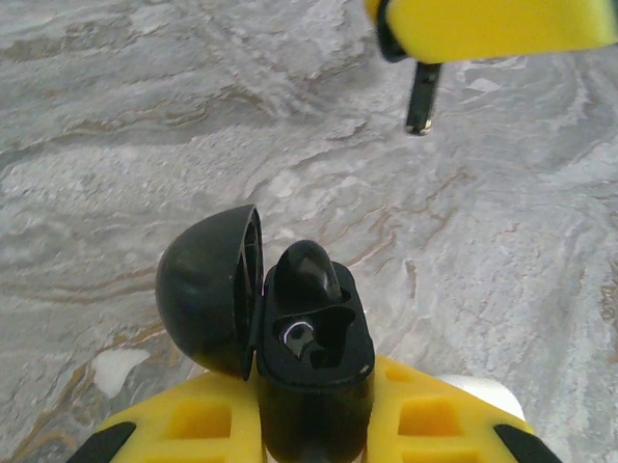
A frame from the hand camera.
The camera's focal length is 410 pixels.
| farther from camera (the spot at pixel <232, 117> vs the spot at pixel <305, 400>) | the spot at pixel <232, 117> |
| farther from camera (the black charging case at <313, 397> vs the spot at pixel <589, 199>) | the spot at pixel <589, 199> |
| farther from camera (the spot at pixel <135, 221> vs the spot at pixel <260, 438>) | the spot at pixel <135, 221> |
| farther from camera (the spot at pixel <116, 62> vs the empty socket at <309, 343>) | the spot at pixel <116, 62> |
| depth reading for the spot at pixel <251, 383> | 7.4 centimetres |
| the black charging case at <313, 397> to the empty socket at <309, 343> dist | 1.3 centimetres |
